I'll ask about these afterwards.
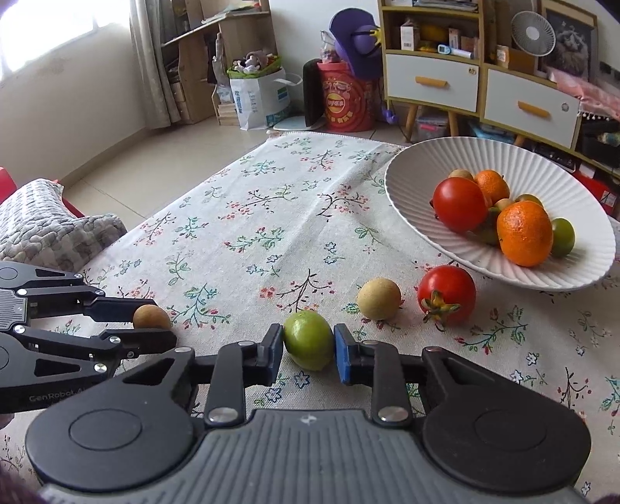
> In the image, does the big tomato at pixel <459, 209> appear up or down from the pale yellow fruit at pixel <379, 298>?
Up
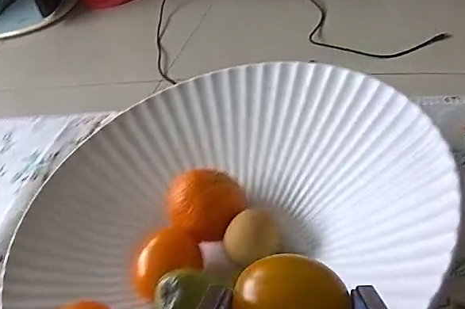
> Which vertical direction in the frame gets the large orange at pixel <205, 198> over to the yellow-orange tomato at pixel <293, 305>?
Down
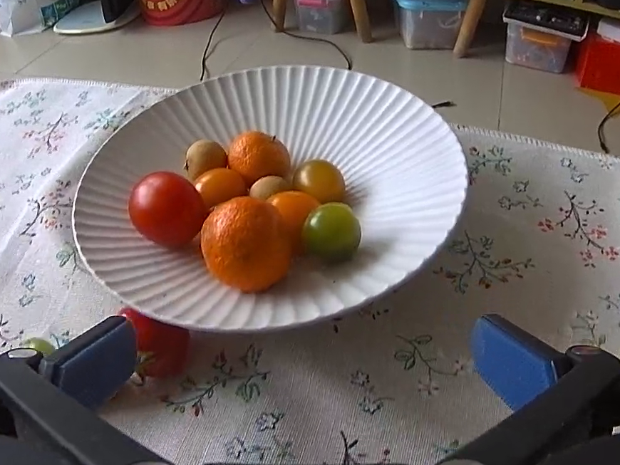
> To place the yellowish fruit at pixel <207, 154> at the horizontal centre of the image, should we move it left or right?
Right
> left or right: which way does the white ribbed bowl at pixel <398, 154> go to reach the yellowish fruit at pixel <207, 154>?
Left
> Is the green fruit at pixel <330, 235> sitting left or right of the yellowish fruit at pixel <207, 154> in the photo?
Right
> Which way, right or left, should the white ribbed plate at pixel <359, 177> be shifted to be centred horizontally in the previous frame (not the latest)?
Left
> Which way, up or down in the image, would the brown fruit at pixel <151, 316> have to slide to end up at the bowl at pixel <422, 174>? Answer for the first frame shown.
Up
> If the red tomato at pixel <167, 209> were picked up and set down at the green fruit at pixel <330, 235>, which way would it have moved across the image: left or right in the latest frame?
Right
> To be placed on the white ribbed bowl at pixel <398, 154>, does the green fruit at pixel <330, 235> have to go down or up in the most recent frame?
Up
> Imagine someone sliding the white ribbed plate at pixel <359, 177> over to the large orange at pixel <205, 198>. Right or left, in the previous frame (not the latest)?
Left
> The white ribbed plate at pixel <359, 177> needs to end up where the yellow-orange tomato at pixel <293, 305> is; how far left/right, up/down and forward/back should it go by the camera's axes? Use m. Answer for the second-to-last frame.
Left 0.031 metres / down 0.026 metres / back 0.136 metres
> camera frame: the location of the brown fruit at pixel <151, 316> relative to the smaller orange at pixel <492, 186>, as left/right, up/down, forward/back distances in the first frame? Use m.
Left 0.260 metres / down 0.100 metres / back 0.027 metres
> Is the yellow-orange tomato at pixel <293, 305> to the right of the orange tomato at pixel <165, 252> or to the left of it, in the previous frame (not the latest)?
Right
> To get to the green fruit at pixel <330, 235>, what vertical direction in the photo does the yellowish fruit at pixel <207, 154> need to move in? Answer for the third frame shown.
Down
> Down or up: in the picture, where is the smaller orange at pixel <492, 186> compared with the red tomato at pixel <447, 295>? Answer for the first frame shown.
Up
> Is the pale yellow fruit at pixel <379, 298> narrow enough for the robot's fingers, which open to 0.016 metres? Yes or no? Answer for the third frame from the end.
No
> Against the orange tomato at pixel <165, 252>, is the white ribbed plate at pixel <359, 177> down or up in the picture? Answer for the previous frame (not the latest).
Up
